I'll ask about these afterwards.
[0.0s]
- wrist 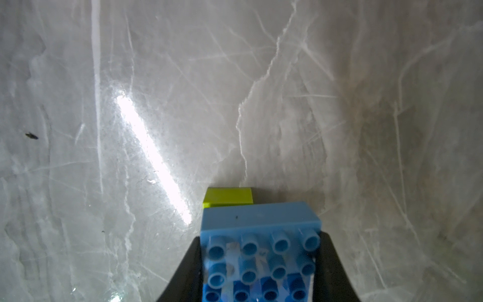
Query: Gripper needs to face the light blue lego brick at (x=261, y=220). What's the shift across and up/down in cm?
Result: The sideways and vertical offset from the gripper's axis to the light blue lego brick at (x=261, y=220) is 1.0 centimetres to the right and 1.8 centimetres up.
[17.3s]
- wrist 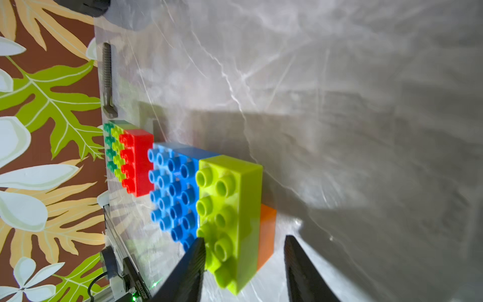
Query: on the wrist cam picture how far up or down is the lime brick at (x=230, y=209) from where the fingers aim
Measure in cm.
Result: The TCP, moving up or down in the tool frame to center on the lime brick at (x=230, y=209), needs to go 2.6 centimetres up.
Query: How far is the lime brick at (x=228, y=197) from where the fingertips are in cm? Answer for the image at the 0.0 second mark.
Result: The lime brick at (x=228, y=197) is located 2.8 centimetres from the end effector's fingertips.
